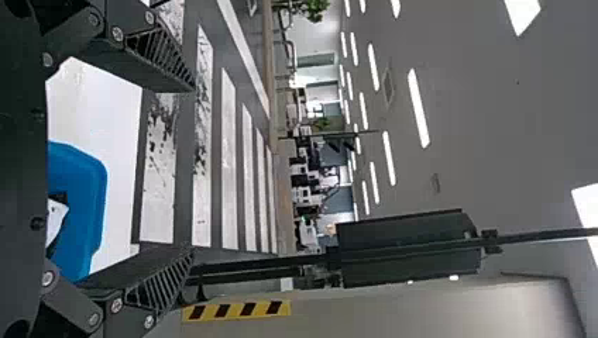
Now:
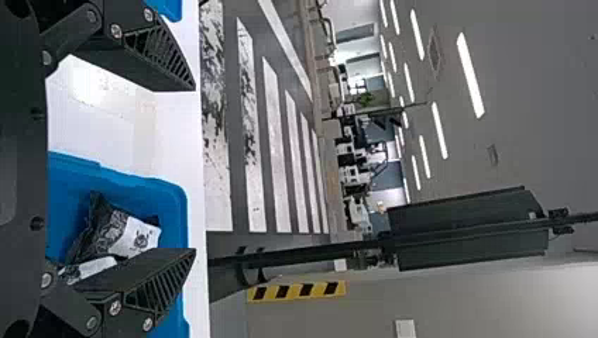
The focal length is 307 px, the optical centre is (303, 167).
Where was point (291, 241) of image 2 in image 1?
[237, 259]
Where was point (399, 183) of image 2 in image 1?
[350, 208]
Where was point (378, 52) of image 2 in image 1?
[337, 80]
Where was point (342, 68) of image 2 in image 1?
[301, 91]
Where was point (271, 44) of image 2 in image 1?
[232, 57]
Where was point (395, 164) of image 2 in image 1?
[347, 188]
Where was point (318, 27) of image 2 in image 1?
[280, 49]
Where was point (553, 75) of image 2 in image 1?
[487, 113]
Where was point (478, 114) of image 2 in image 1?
[424, 144]
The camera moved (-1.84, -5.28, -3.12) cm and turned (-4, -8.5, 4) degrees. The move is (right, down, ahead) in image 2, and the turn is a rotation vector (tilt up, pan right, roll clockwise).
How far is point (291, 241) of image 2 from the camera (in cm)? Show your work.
In image 1: (237, 259)
Lens distortion: small
With the camera's turn undone = (237, 259) rotated by (4, 8.5, -4) degrees = (290, 237)
Shift in y = 237 - 241 = -4 px, too small to triangulate
Depth ≈ 387.5 cm
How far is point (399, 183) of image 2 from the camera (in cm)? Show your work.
In image 1: (350, 208)
Lens distortion: small
With the camera's turn undone = (350, 208) rotated by (4, 8.5, -4) degrees = (400, 182)
Shift in x = 400 - 399 = 1 px, too small to triangulate
Depth ≈ 943.5 cm
